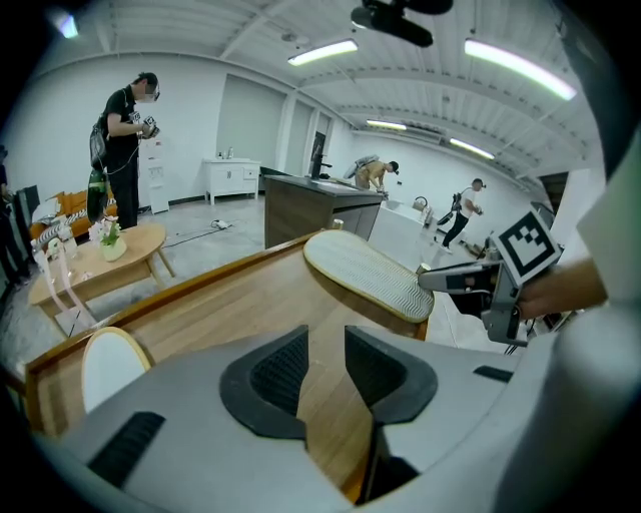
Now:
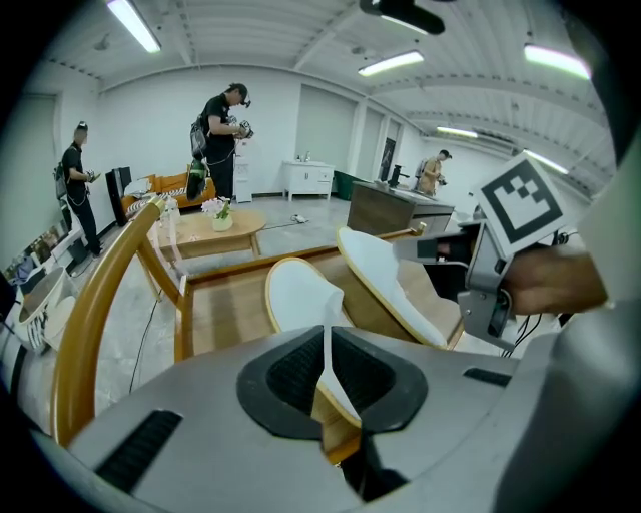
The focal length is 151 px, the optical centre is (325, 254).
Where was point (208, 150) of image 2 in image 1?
[108, 157]
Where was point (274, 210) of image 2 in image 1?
[195, 217]
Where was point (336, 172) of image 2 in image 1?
[262, 168]
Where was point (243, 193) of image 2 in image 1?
[159, 202]
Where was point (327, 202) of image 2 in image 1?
[254, 202]
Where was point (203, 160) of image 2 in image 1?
[105, 169]
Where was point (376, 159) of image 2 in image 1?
[305, 154]
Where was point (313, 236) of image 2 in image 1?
[238, 243]
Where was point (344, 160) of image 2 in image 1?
[272, 155]
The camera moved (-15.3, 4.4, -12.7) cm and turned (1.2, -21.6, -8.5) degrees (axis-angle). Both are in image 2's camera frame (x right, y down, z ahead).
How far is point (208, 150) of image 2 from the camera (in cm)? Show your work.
Match in image 1: (108, 157)
Lens distortion: too large to triangulate
Estimated depth ≈ 99.9 cm
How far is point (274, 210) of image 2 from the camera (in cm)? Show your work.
Match in image 1: (195, 217)
Lens distortion: too large to triangulate
Estimated depth ≈ 242.0 cm
